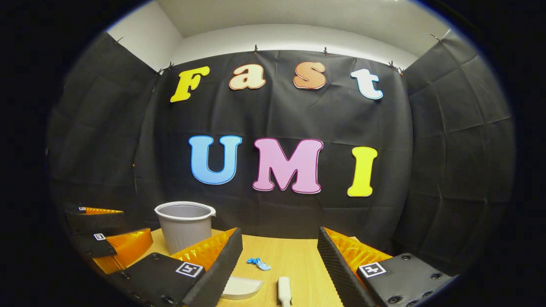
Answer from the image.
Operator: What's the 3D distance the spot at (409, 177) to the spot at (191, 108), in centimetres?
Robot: 145.0
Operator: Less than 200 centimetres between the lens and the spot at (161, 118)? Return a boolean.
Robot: true
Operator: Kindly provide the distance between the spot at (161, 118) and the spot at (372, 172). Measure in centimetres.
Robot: 139.9
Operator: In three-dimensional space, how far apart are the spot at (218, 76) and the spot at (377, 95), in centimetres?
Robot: 104.1
